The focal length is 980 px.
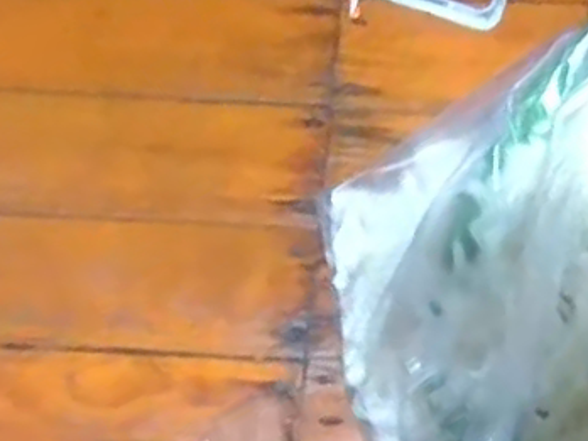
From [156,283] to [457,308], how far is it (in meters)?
0.215

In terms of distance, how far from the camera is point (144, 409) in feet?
2.054

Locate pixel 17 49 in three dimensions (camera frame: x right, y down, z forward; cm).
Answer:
(-18.9, -11.8, 70.9)

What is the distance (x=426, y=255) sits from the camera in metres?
0.553

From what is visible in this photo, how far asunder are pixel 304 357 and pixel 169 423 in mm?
92

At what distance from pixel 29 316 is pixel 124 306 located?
0.198ft

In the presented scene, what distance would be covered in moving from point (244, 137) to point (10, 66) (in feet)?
0.556

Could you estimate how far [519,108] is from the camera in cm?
53.9

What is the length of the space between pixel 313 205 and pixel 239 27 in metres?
0.142

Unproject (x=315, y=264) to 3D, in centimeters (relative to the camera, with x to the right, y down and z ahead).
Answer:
(1.4, 2.9, 63.9)

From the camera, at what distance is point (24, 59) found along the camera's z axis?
707 millimetres

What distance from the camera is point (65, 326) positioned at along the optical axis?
650 millimetres

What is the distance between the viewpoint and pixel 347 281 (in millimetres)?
609

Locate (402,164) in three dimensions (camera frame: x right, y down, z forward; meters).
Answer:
(0.071, -0.036, 0.630)

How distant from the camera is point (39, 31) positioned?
710mm

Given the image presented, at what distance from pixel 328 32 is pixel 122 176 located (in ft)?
0.566

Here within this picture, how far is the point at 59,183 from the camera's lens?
0.683m

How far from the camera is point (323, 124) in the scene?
66.9 cm

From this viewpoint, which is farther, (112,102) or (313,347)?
(112,102)
